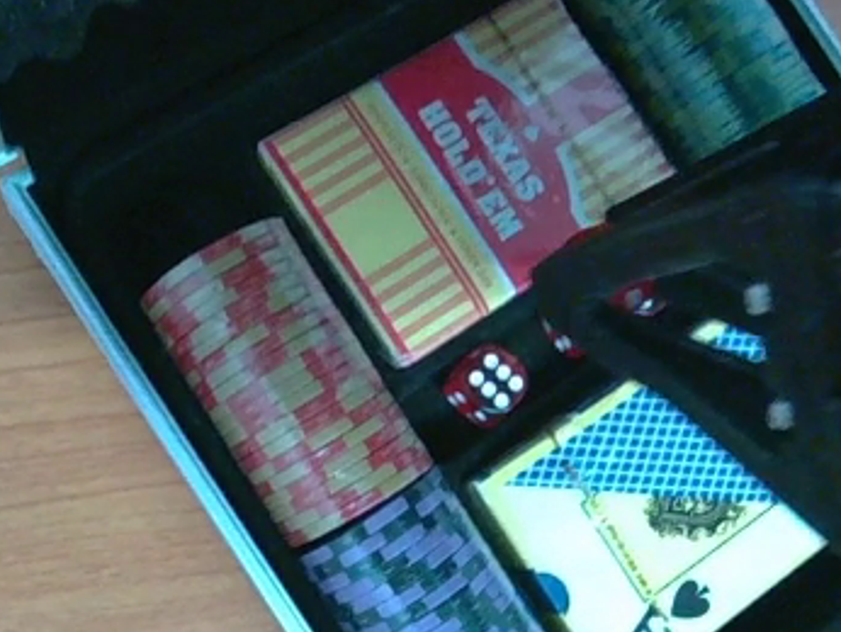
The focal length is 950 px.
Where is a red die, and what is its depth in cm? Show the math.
Location: (484, 387)
Endpoints: (460, 410), (513, 357)
Size in pixels = √((513 - 460)² + (410 - 357)²) = 75 px
True size ≈ 1.9 cm
Depth = focal length · true size / size in pixels = 950 · 1.9 / 75 = 24.1 cm
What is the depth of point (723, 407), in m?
0.17
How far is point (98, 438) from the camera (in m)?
0.24
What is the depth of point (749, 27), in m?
0.23
